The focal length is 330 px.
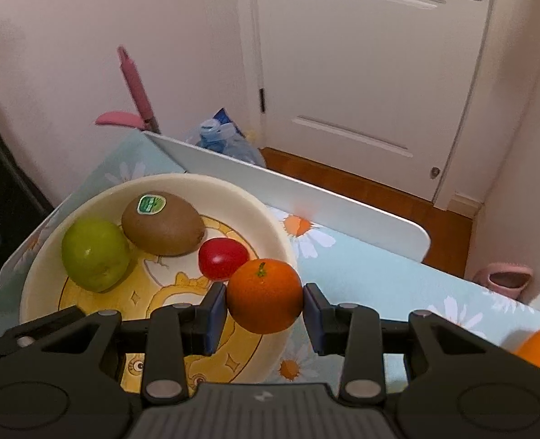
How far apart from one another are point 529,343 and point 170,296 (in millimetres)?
248

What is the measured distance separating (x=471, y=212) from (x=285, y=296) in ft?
4.33

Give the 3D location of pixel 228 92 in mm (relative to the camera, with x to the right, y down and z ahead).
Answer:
(-154, -474, 1204)

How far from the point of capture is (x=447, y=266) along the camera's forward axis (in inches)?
43.60

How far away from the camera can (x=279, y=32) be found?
105.7 cm

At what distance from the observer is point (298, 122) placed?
1329 mm

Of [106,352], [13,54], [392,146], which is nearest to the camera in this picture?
[106,352]

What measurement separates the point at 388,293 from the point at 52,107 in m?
0.74

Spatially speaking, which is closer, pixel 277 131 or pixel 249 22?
pixel 249 22

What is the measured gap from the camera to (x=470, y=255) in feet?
3.52

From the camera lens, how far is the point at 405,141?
1135mm

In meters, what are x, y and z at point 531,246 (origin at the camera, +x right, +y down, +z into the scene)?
(0.573, 0.063, 0.577)

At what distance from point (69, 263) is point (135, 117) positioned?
1.085 ft

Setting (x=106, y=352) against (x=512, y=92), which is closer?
(x=106, y=352)

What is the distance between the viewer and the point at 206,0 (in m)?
0.89

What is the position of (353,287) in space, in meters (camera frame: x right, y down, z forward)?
(0.059, 0.049, 0.233)

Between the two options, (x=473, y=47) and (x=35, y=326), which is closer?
(x=35, y=326)

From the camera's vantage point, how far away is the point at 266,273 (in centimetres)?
13.3

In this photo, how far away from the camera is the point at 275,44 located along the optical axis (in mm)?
1097

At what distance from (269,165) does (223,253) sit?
126.5 cm

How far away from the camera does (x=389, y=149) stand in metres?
1.20

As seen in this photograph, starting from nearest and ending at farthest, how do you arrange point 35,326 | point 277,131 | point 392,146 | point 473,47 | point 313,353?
point 35,326 → point 313,353 → point 473,47 → point 392,146 → point 277,131

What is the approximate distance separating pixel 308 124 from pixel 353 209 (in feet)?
3.72
